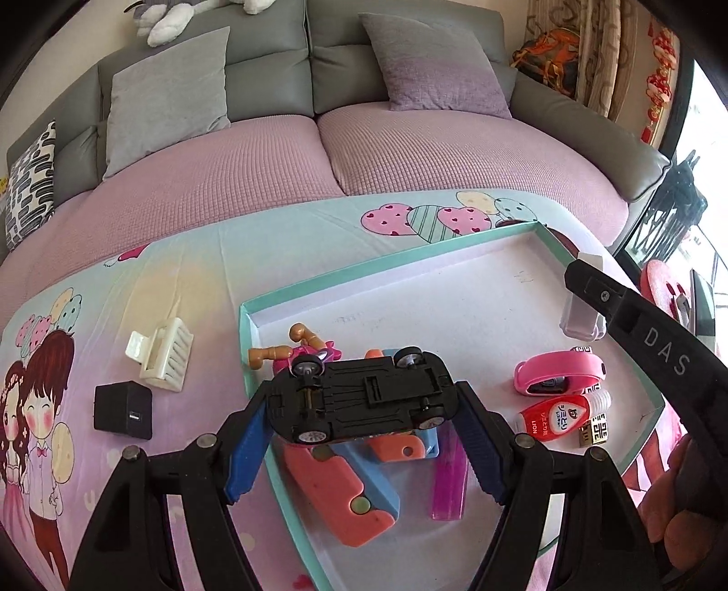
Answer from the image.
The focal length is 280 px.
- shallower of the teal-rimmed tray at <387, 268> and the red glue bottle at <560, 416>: The red glue bottle.
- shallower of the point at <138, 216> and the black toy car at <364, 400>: The black toy car at <364, 400>.
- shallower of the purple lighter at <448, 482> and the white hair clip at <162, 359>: The purple lighter.
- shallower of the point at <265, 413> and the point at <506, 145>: The point at <265, 413>.
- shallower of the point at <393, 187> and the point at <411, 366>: The point at <411, 366>.
